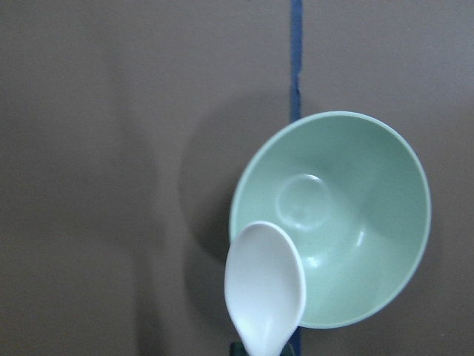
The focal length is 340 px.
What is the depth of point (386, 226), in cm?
25.7
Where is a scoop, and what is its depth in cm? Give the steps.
Location: (264, 283)
Opposite edges: (224, 288), (305, 288)
Size in pixels = 305 - 224 = 81 px
True size ≈ 3.4 cm
Distance from the camera = focal length * true size / size in pixels = 340 * 3.4 / 81 = 14.3 cm
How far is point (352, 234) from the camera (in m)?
0.270
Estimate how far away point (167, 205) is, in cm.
24.8
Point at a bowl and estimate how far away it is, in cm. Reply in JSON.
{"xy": [338, 179], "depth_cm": 26.6}
